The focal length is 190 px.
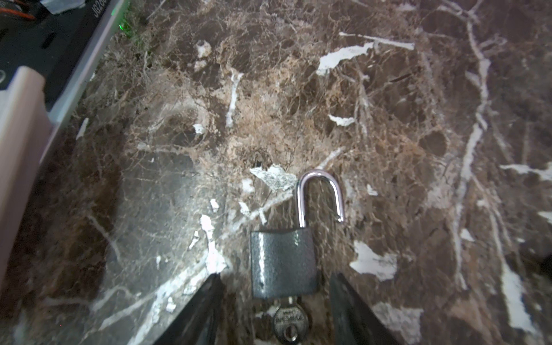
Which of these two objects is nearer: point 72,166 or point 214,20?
point 72,166

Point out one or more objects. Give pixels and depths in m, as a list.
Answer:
- grey padlock [282,266]: 0.091 m
- key [289,324]: 0.093 m

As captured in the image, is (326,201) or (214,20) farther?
(214,20)

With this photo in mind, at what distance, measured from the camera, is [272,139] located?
12.4cm

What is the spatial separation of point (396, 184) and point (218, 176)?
0.106 meters

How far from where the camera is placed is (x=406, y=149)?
0.120 m

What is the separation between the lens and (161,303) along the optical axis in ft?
0.323

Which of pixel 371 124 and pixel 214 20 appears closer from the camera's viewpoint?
pixel 371 124

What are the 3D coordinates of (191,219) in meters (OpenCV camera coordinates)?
(-0.048, 0.025, 0.111)

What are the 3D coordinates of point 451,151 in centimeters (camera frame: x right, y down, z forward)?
(10.9, -1.3, 11.9)

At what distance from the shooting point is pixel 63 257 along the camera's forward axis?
0.350ft

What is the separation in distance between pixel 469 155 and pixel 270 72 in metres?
0.137

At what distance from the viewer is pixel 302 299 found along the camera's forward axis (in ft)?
0.319

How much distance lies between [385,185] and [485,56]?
0.125 meters

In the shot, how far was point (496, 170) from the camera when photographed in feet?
0.375

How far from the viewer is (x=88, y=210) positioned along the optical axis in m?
0.114

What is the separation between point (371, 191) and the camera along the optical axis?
0.113 metres

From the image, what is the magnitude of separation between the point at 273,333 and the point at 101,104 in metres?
0.176
